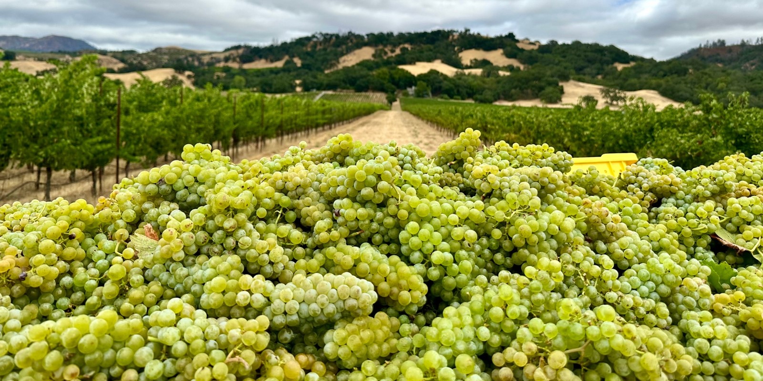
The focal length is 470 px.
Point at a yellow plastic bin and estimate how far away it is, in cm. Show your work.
Position in the image: (606, 162)
Endpoints: (572, 165), (638, 160)
Apparent span = √((638 − 572)² + (165 − 160)²) = 66 px
True span ≈ 38.0 cm
Depth = focal length × true span / apparent span = 470 × 38.0 / 66 = 270.6 cm
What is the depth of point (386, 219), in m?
2.176
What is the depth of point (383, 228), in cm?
218.3
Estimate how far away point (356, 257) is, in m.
2.137
